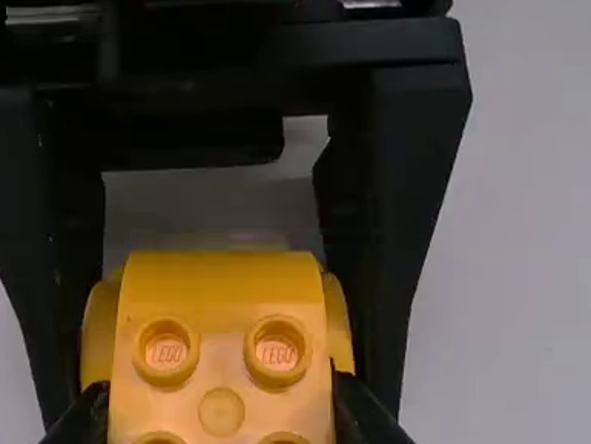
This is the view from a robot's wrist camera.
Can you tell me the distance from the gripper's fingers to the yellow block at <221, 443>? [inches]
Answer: around 0.6 in
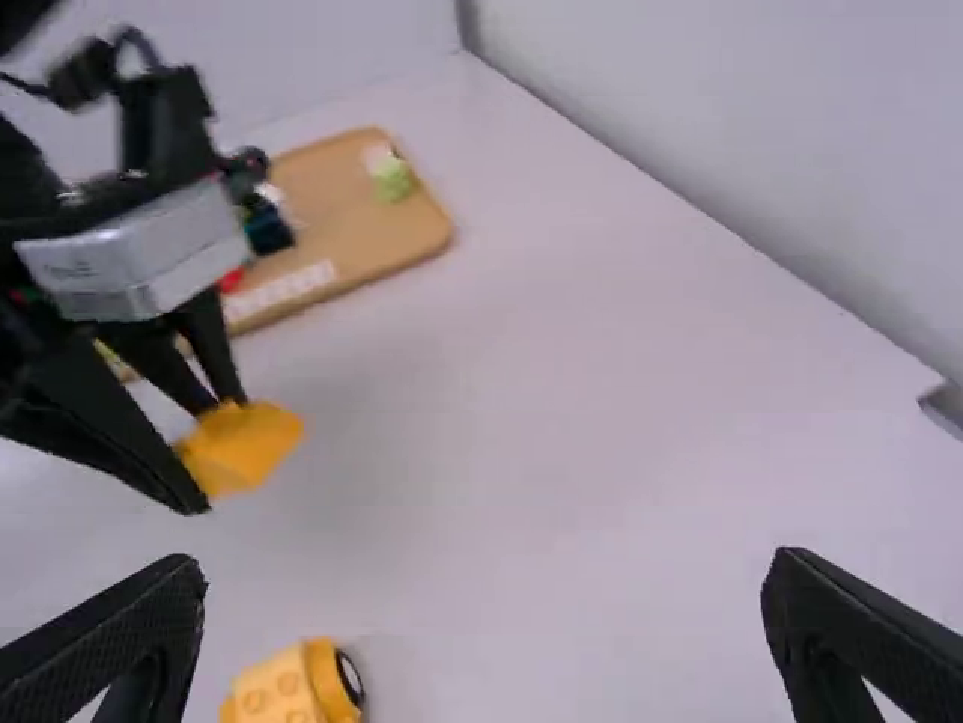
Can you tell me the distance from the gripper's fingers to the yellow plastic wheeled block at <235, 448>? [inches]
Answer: around 5.8 in
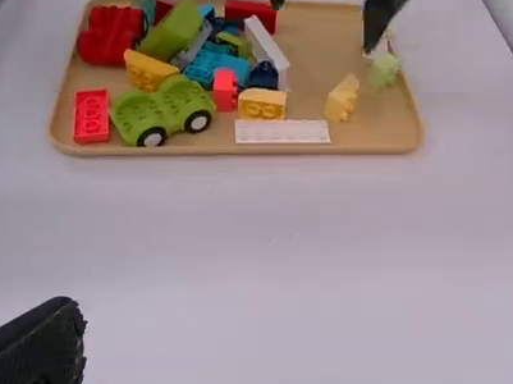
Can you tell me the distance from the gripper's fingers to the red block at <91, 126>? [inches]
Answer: around 17.6 in
